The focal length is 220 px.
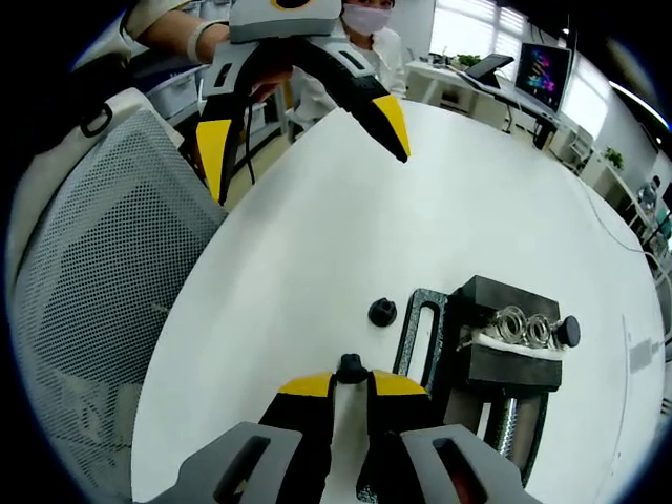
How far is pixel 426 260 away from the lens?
17.1 centimetres

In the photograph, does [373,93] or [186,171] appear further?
[186,171]

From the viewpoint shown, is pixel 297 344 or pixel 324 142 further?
pixel 324 142

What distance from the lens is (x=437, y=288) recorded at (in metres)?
0.158

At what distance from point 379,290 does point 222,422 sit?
0.482ft

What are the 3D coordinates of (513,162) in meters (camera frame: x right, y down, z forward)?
(0.305, -0.193, 0.286)

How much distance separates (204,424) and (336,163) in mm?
283

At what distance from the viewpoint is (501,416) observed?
0.078 meters

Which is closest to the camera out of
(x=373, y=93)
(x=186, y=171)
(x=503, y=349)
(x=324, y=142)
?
(x=503, y=349)

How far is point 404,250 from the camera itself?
176mm

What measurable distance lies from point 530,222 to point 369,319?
0.242 metres

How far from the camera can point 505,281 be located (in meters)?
0.161

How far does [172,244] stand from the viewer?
16.9 centimetres

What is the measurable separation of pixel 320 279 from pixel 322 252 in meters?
0.024

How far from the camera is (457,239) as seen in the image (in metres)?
0.183

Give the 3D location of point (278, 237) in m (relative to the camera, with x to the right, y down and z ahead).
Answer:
(-0.057, -0.025, 0.181)

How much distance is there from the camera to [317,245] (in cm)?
17.7

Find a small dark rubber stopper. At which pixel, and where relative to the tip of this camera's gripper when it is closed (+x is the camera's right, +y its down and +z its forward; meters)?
(351,368), offset (-0.001, -0.004, -0.006)
